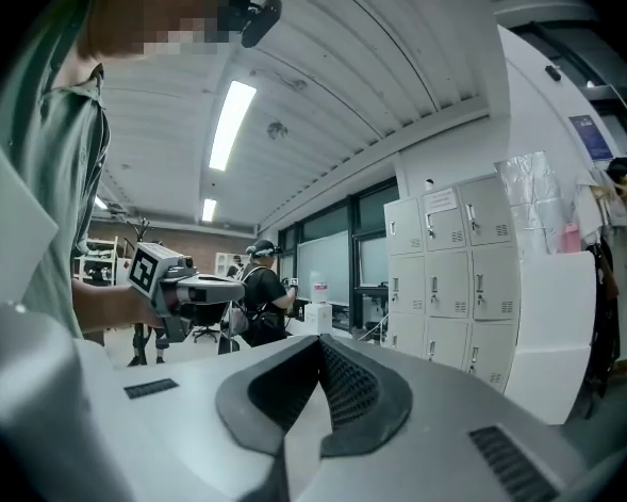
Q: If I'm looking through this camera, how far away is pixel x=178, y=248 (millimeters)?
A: About 3768 millimeters
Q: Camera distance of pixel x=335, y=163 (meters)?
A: About 2.250 meters
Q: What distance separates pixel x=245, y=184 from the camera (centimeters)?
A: About 277.3 centimeters
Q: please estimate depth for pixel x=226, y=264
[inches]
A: About 170.6 inches
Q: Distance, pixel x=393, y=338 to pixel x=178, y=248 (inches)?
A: About 204.9 inches
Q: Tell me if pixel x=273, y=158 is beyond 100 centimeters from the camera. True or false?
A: True
